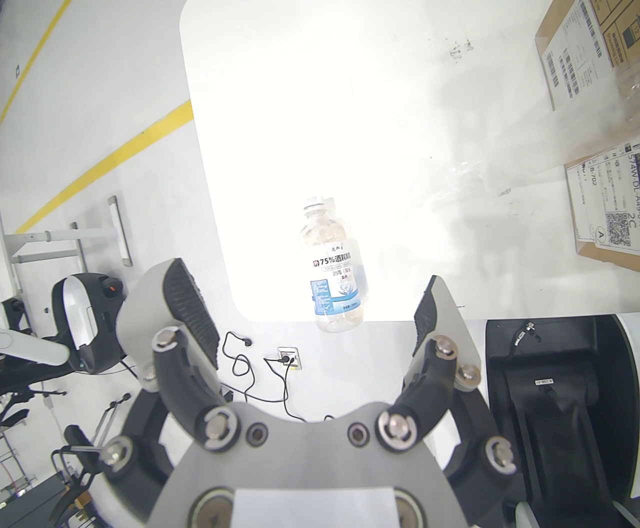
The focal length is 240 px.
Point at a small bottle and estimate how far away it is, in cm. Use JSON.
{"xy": [334, 288], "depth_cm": 30.5}
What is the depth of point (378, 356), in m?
0.99
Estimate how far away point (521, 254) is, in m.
0.26
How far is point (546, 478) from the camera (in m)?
0.46
